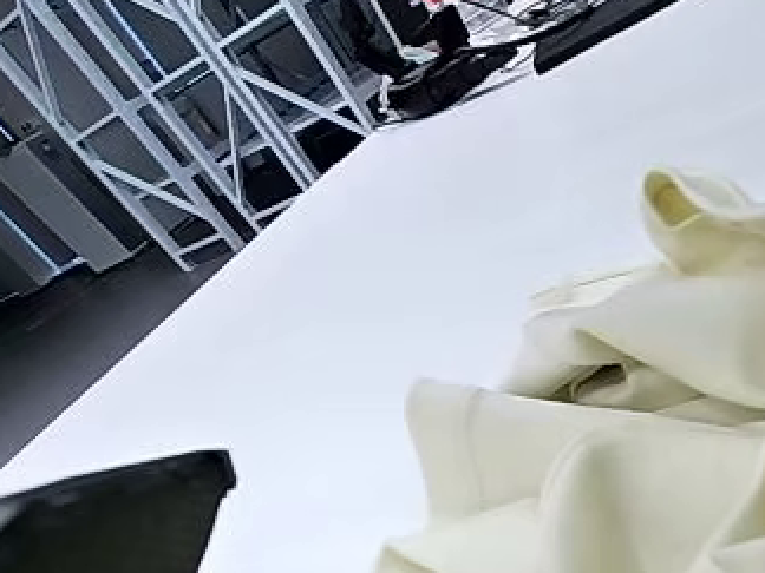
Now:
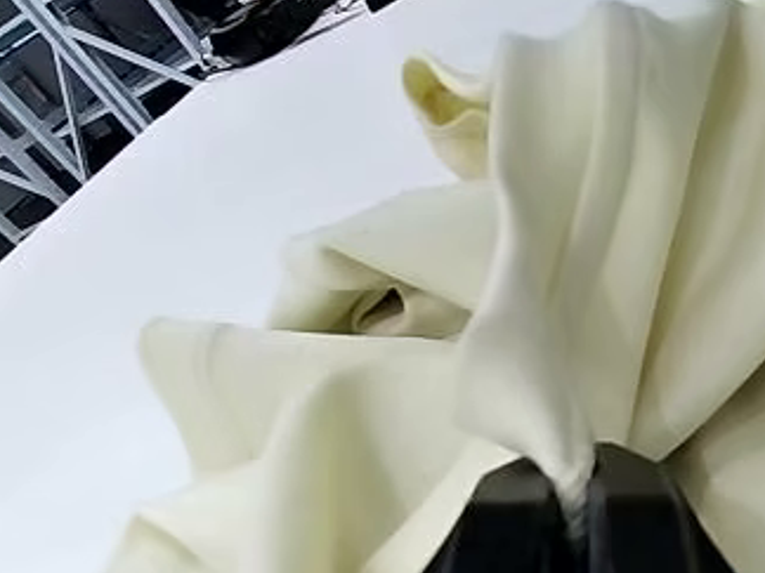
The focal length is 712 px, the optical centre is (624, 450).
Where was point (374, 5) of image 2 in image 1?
[541, 68]
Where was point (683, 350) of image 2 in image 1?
out of view
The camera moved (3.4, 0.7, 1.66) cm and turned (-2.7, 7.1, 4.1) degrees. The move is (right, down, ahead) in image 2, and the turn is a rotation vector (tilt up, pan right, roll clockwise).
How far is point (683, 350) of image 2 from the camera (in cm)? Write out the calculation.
Match in image 1: out of view, so can't triangulate
Estimated depth ≈ 11.1 cm
